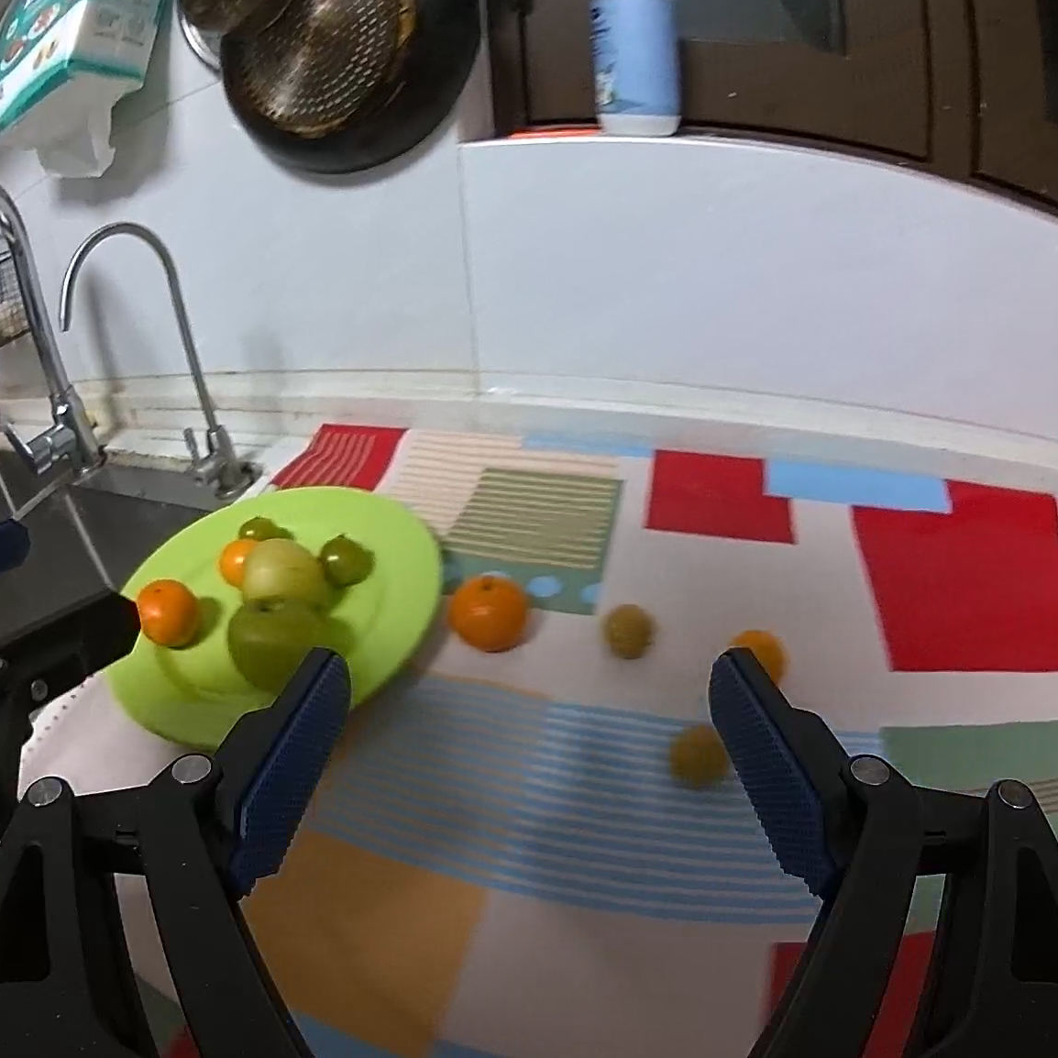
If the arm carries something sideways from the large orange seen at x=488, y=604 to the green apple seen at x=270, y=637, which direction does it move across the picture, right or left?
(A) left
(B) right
(A)
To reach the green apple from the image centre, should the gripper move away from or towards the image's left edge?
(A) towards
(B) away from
(A)
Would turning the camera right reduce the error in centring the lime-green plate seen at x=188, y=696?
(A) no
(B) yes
(A)
